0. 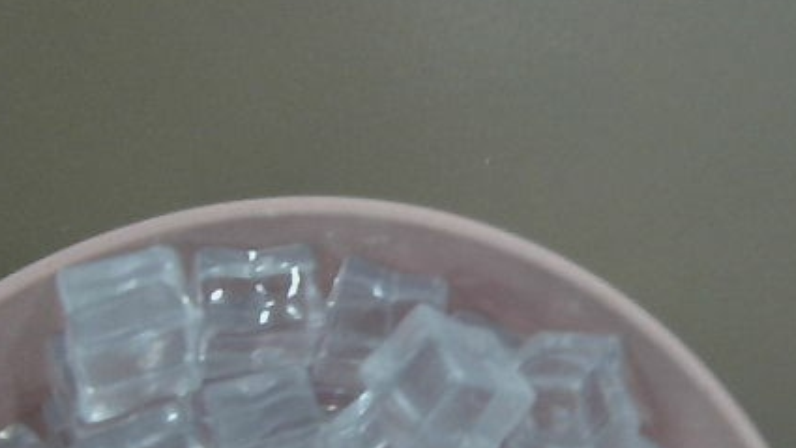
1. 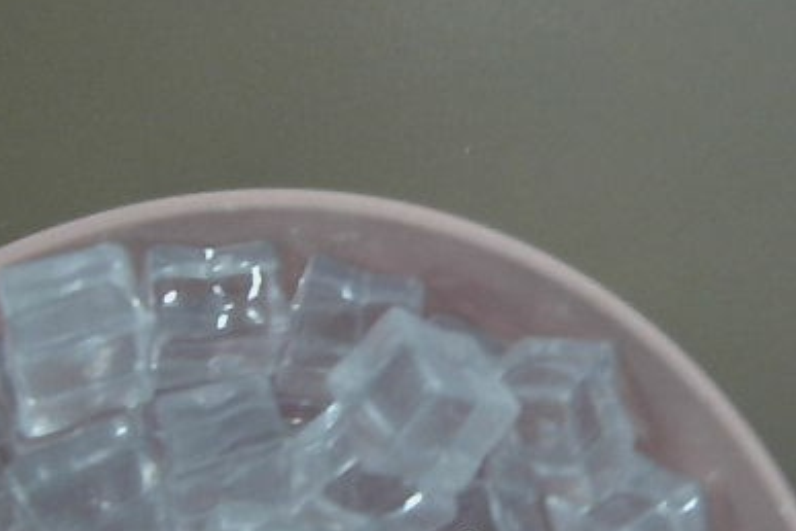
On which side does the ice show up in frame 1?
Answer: Left
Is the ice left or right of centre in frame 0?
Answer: Left
